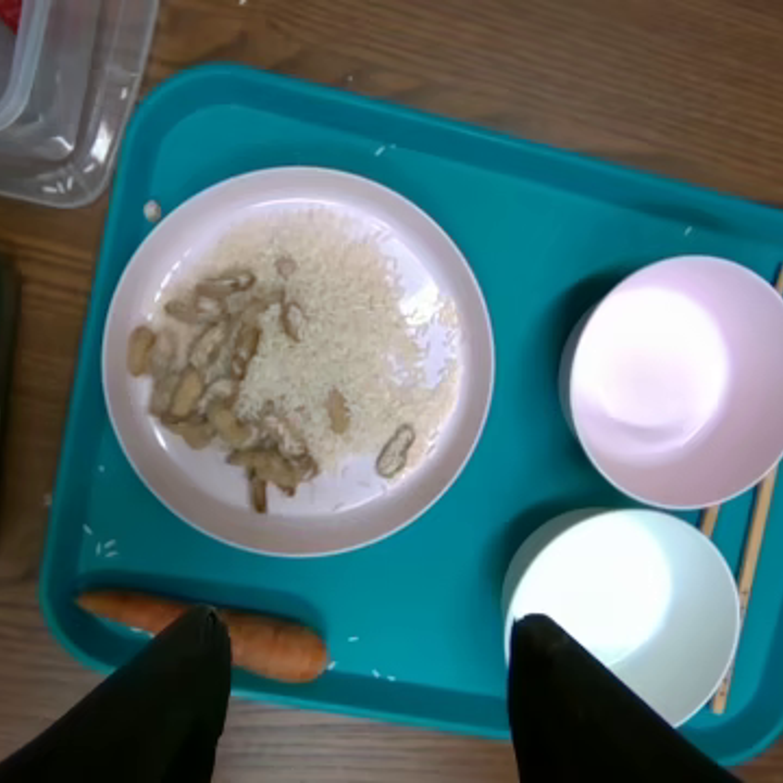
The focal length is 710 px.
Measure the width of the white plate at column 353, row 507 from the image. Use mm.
187 mm

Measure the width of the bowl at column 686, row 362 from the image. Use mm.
118 mm

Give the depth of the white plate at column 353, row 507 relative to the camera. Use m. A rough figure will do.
0.36 m

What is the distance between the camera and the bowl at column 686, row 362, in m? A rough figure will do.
0.37 m

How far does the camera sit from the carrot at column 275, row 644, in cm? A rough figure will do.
35 cm

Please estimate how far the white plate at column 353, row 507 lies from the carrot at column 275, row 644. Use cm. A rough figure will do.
8 cm

